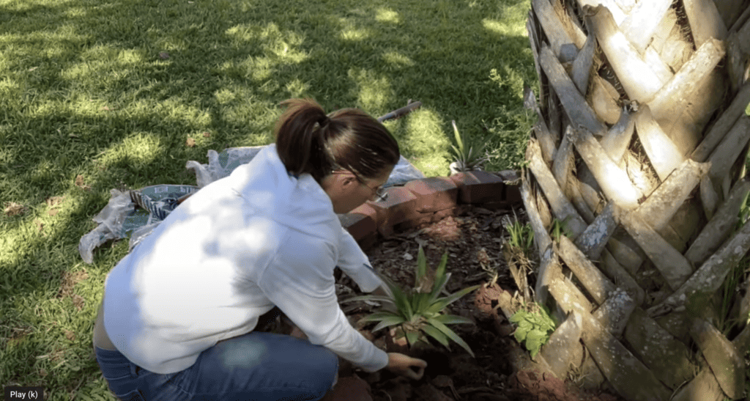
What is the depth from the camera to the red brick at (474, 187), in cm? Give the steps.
Edge pixels: (457, 189), (504, 184)
Actual span across the line of sight ≈ 24.7 cm
Span in pixels = √((504 - 457)² + (189 - 184)²) = 47 px
Focal length ≈ 590 px
Depth = focal length · actual span / span in pixels = 590 · 24.7 / 47 = 310.1 cm
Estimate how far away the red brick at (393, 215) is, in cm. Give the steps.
Edge pixels: (376, 226), (416, 196)
Actual span across the line of sight ≈ 24.8 cm
Span in pixels = √((416 - 376)² + (226 - 196)²) = 50 px
Depth = focal length · actual span / span in pixels = 590 · 24.8 / 50 = 292.6 cm
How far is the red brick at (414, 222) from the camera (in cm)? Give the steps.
Edge pixels: (393, 227), (433, 216)
Actual span across the line of sight ≈ 20.9 cm
Span in pixels = √((433 - 393)² + (227 - 216)²) = 41 px
Depth = focal length · actual span / span in pixels = 590 · 20.9 / 41 = 300.8 cm
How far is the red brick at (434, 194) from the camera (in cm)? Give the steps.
Edge pixels: (404, 187), (453, 182)
Actual span across the line of sight ≈ 25.2 cm
Span in pixels = √((453 - 404)² + (187 - 182)²) = 49 px
Depth = focal length · actual span / span in pixels = 590 · 25.2 / 49 = 303.4 cm
